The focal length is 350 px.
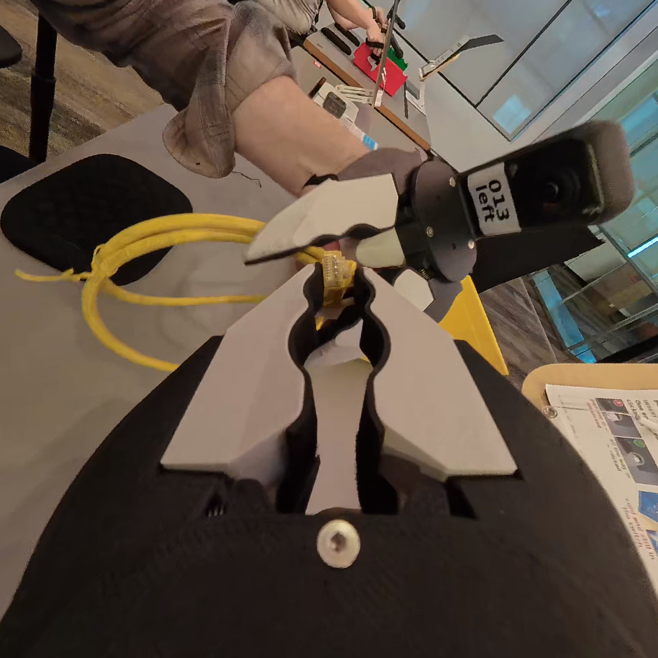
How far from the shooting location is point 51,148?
1227 mm

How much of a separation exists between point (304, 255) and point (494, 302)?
322.3 cm

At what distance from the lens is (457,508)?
63 millimetres

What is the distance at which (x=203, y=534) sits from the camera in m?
0.053

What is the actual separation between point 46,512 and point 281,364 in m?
0.252

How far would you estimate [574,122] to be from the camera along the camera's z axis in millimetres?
3953

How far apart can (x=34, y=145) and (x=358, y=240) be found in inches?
35.67

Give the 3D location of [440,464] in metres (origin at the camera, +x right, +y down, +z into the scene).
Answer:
(0.021, 0.024, 0.066)

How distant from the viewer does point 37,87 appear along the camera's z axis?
63.2 cm

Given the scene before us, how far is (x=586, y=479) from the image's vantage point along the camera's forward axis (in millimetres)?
63

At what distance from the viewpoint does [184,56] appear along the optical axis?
275mm

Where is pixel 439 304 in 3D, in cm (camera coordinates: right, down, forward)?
(6.5, -1.6, 20.1)

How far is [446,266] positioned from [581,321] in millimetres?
4910

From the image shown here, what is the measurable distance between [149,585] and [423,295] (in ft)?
0.564

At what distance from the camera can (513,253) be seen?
46.74 inches

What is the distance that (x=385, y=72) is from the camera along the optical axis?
1579 mm

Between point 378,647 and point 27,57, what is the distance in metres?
2.189

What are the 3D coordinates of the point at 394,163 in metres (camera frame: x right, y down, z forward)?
(0.035, -0.089, 0.179)
